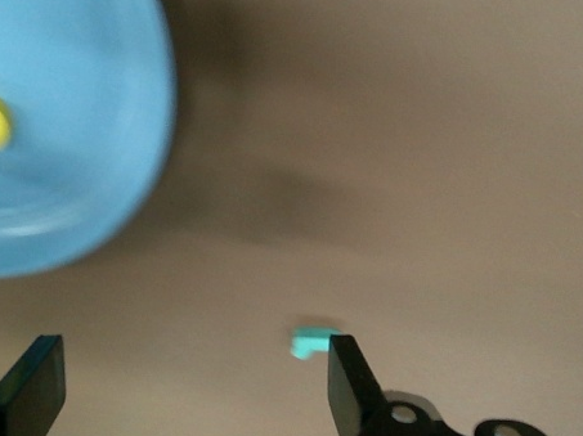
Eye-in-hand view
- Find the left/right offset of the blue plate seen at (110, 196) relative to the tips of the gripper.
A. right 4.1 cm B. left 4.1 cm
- B
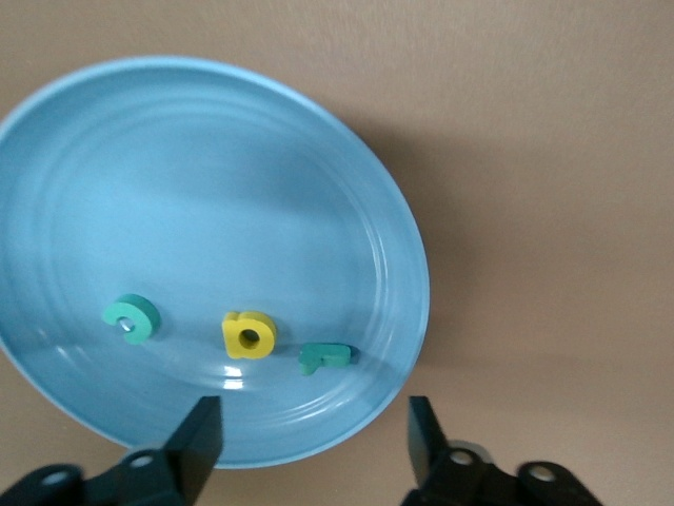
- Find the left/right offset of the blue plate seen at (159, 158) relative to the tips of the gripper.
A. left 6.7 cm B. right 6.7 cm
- A
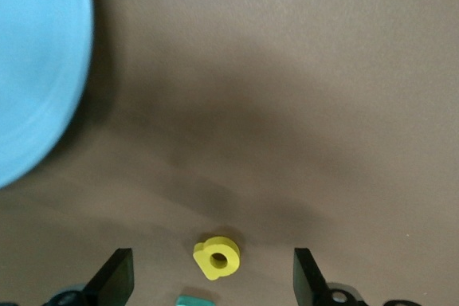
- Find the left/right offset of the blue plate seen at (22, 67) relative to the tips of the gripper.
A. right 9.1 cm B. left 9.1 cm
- B
